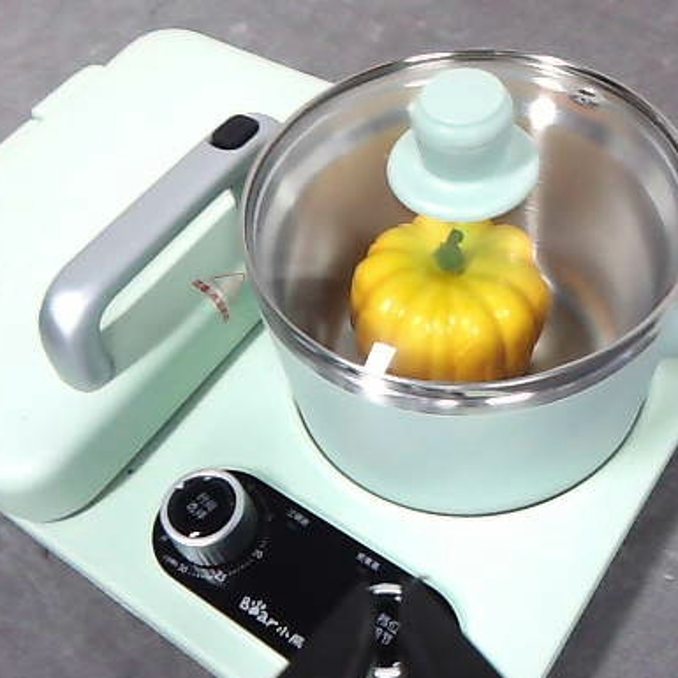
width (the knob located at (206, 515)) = 0.033 meters
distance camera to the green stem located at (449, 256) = 0.309 meters
